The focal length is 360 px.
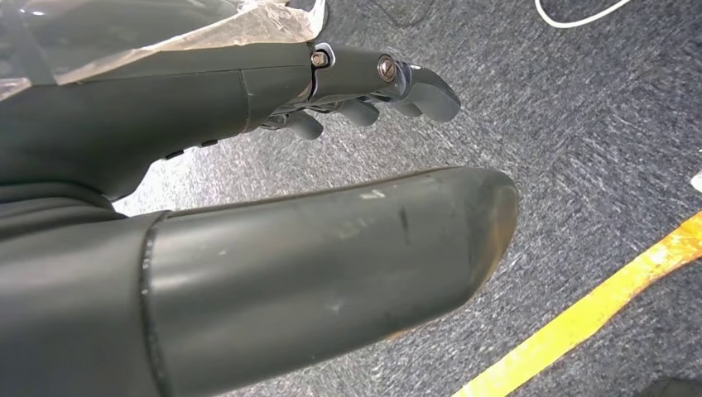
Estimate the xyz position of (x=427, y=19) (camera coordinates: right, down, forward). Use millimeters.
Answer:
(170, -404, 792)

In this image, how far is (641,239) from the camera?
48.6cm

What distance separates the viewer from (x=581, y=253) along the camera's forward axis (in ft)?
1.712

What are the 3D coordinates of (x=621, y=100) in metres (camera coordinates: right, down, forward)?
(0.413, -0.154, 0.541)

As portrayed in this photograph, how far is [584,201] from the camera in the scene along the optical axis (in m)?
0.535

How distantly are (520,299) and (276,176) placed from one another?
24.96 inches

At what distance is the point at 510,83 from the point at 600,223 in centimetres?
28.9

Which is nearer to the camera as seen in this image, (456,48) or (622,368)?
(622,368)

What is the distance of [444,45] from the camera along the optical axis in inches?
29.51

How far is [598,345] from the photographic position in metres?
0.485

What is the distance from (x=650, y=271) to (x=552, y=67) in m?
0.357

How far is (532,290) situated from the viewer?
1.790ft

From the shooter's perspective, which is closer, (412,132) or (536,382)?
(536,382)

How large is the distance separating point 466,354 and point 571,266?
0.698ft

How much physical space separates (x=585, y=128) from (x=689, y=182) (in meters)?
0.148

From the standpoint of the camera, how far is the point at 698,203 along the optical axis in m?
0.463

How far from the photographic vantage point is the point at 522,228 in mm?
574

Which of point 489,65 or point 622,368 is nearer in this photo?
point 622,368

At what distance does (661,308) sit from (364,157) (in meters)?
0.552

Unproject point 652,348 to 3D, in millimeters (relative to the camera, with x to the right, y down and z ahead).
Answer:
(385, 188, 453)

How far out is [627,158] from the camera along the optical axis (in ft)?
1.702
